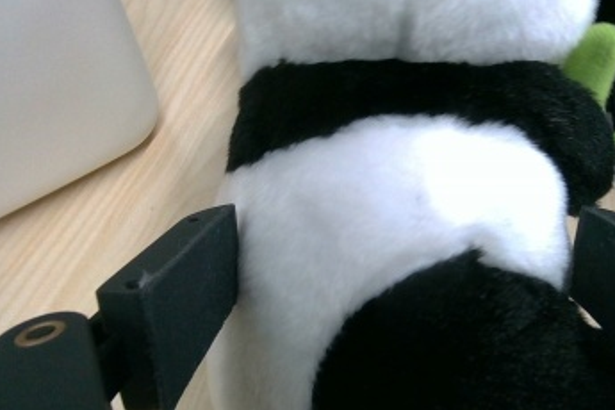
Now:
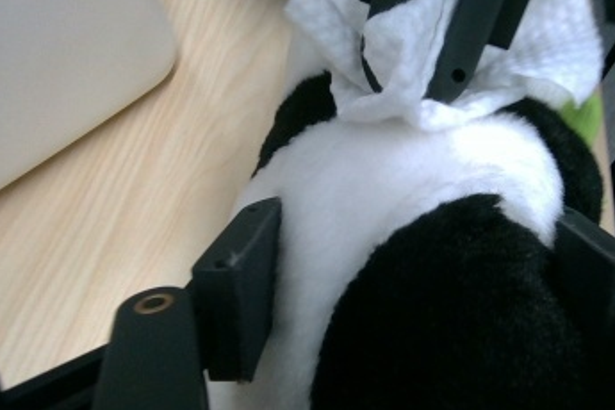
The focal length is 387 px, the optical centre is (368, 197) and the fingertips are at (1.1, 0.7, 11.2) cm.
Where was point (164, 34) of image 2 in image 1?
[148, 96]
